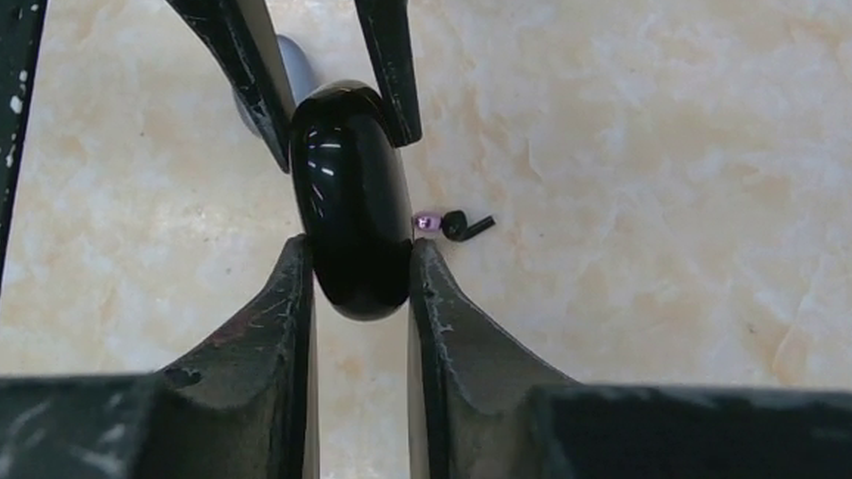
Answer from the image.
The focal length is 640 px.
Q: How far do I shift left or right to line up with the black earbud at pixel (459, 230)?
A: 45mm right
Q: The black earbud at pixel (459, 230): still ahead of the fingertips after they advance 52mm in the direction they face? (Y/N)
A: Y
